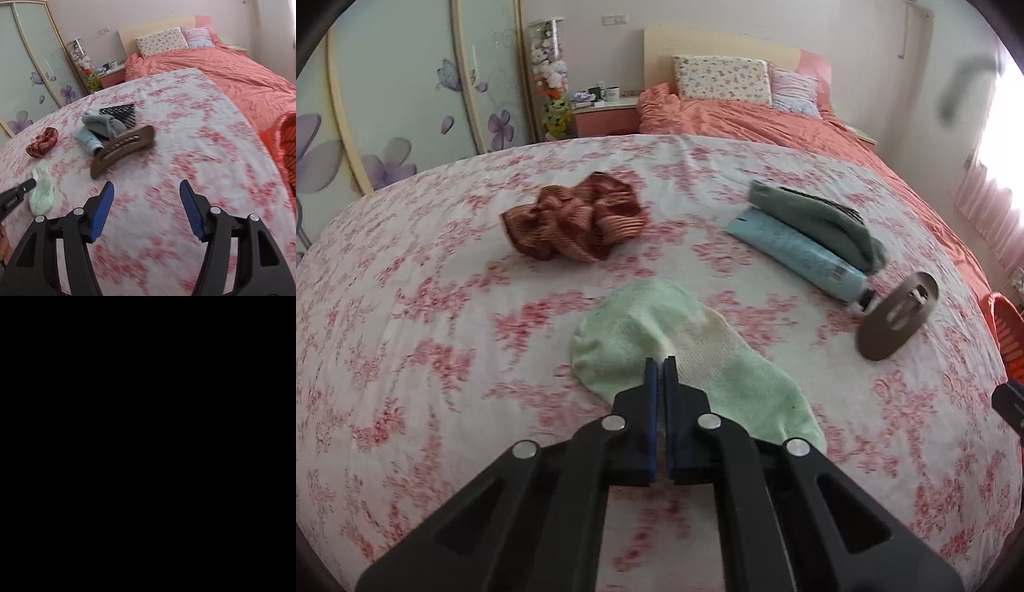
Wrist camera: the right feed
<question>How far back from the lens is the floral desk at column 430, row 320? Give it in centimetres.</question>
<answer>About 14.6 centimetres</answer>
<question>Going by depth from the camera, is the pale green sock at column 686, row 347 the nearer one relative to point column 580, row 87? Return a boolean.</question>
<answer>True</answer>
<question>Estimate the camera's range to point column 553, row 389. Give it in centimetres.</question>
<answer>About 12.5 centimetres</answer>
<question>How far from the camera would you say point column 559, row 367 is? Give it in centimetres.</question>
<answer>About 13.3 centimetres</answer>
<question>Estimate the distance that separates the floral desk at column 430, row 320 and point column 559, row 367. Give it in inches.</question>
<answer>About 4.3 inches</answer>
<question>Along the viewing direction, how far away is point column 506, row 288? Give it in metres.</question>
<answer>About 0.165 metres</answer>
